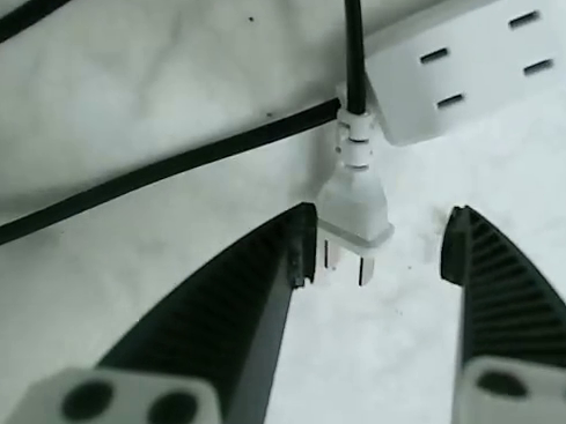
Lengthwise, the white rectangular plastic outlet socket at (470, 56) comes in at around 1.8 inches.
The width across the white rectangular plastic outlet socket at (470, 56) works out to 1.2 inches.
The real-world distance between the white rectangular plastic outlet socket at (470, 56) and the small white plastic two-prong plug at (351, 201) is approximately 1.9 inches.
